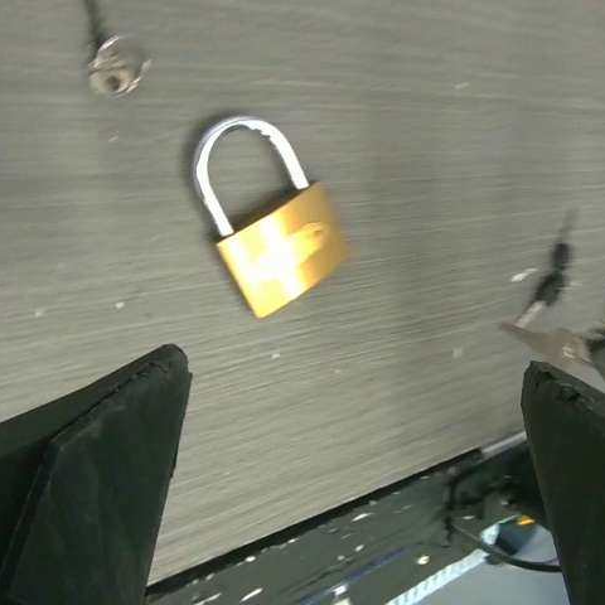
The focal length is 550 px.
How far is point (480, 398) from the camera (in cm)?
46.4
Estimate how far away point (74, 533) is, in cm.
9.0
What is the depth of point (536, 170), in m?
0.43
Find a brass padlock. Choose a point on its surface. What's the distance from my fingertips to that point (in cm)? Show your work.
Where the fingertips would meet: at (358, 371), depth ≈ 14.9 cm
Brass padlock: at (286, 251), depth ≈ 29.5 cm
Forward = object depth - fingertip depth = 29.5 - 14.9 = 14.6 cm
Right of the fingertips ≈ -4.2 cm
Down from the fingertips ≈ -4.7 cm
Total distance = sqrt(forward^2 + right^2 + down^2) = sqrt(14.6^2 + (-4.2)^2 + (-4.7)^2) = 15.9 cm
